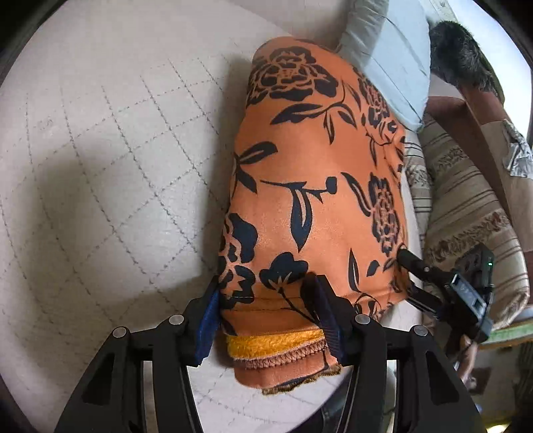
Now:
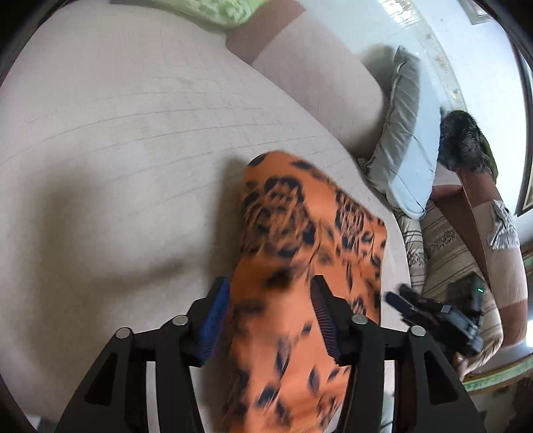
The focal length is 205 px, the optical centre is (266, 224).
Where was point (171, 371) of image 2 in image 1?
on the gripper
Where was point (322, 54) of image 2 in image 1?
out of view
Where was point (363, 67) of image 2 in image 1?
out of view
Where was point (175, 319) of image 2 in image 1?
on the gripper
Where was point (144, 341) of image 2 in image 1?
on the gripper
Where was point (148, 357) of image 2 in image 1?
on the gripper
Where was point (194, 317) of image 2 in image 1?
on the gripper
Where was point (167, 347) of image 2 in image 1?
on the gripper
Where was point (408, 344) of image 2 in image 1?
on the gripper
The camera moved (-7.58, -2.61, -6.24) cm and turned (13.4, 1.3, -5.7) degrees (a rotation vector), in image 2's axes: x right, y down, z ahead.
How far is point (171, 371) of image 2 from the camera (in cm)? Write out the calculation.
In image 1: it moves with the camera, so can't triangulate
Depth by eye ≈ 4.6 cm
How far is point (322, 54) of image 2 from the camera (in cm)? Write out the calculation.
In image 1: out of view, so can't triangulate
Depth by eye ≈ 26.6 cm
